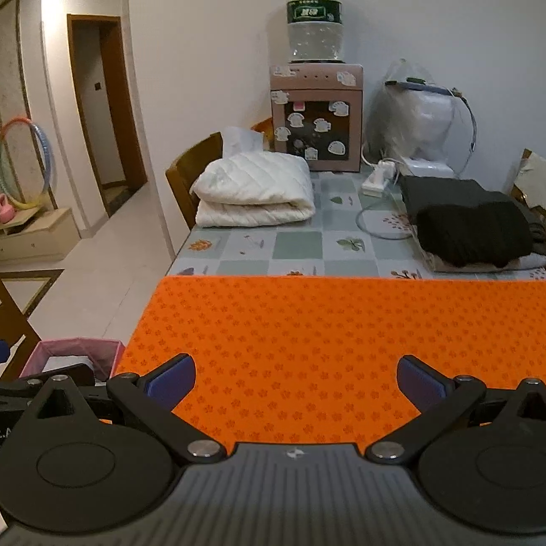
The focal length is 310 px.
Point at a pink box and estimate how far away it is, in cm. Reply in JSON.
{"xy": [105, 353], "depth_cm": 59.1}
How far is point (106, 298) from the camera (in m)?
1.692
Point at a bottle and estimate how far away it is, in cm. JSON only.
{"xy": [315, 21], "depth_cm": 67.6}
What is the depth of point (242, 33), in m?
0.825
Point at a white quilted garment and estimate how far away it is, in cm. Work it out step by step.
Position in the image: (249, 188)
Edge pixels: (198, 196), (310, 182)
Size in the image = √((310 - 198)² + (196 - 182)²) = 113 px
Real size ≈ 25.2 cm
Depth = focal length × real size / size in the image = 310 × 25.2 / 113 = 69.1 cm
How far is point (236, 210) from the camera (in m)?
0.672
